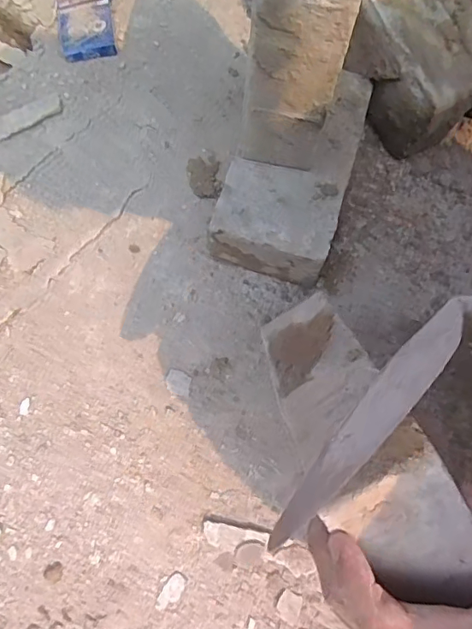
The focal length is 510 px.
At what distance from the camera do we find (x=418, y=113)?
46.5 cm

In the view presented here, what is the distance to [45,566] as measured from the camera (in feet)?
1.355

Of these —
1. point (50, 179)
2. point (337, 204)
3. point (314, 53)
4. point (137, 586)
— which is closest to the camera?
point (314, 53)

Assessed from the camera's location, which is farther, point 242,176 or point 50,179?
point 50,179

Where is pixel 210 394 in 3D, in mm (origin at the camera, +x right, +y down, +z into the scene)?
(-22, 72, 461)

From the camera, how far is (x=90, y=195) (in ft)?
1.719

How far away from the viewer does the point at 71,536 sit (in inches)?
16.51

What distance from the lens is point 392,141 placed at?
52.7 cm

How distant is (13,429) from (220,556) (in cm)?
20.4

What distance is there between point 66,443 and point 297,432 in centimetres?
24.0

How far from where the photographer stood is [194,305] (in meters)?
0.491

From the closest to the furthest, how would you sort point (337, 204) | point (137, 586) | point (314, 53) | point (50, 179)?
point (314, 53), point (137, 586), point (337, 204), point (50, 179)

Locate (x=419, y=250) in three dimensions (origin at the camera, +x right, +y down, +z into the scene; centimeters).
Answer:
(18.6, -6.5, 51.6)

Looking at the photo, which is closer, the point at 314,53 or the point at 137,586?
the point at 314,53

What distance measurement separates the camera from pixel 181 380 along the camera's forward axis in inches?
18.19

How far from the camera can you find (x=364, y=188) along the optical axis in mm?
527

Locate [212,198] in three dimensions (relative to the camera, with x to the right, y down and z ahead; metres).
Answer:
(-0.024, -0.119, 0.524)

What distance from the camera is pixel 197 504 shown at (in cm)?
42.9

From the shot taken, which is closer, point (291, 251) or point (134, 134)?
point (291, 251)

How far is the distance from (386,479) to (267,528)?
0.712 feet

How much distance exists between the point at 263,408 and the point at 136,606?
0.183 meters

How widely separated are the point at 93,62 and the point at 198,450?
0.432 metres

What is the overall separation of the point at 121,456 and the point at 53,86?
400 millimetres
